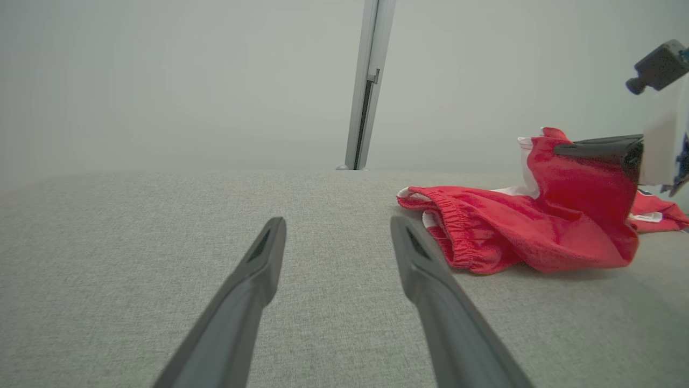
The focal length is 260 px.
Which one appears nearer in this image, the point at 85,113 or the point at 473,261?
the point at 473,261

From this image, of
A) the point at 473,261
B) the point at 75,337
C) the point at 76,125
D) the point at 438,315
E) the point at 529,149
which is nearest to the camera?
the point at 438,315

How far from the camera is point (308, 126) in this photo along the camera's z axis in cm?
70.4

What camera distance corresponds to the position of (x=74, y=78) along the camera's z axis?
55.1 centimetres

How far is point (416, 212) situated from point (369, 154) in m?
0.468

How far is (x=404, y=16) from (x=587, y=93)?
0.625 metres

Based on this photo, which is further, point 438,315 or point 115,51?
point 115,51

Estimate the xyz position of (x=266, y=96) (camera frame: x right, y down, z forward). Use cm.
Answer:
(-19.2, -27.1, 64.6)

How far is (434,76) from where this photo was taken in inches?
26.66

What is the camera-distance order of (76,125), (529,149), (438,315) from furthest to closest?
(76,125)
(529,149)
(438,315)

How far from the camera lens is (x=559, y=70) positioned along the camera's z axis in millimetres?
713

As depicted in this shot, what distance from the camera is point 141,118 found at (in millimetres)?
621

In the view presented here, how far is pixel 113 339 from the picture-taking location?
0.167 meters

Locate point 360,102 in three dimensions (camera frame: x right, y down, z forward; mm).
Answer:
(44, -274, 698)

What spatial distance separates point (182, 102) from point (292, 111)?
260 millimetres

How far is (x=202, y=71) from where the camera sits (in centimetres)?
59.5

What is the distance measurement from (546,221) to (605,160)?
3.28 inches

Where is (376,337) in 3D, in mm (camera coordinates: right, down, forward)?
(23, 94, 188)

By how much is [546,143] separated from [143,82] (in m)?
0.781

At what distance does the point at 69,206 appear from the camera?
28.5 cm

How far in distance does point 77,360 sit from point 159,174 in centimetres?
28.9

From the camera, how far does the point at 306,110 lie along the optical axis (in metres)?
0.680
